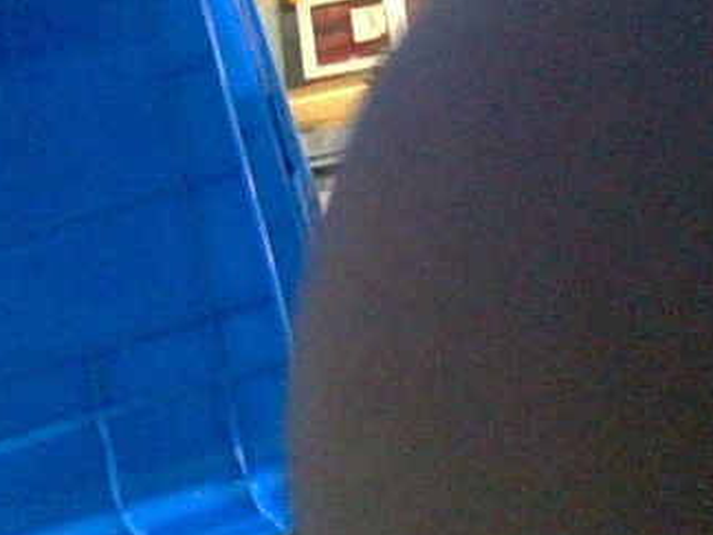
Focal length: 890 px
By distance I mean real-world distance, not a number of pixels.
The vector from point [135, 430] to point [674, 410] has a length of twenty-eight centimetres.
The vector from point [9, 364] to point [531, 45] has a length of thirty centimetres.
The vector from point [626, 197] to point [388, 514] has a length of three centimetres.
From the viewpoint of this photo, point [388, 514] is six centimetres away.
In this image, the depth of point [531, 45] is roughly six centimetres.
In this photo, of point [674, 410] and point [9, 364], the one closer to the camera is point [674, 410].
Point [626, 197] appears at a camera distance of five centimetres.
In camera coordinates, point [533, 177] has a depth of six centimetres.
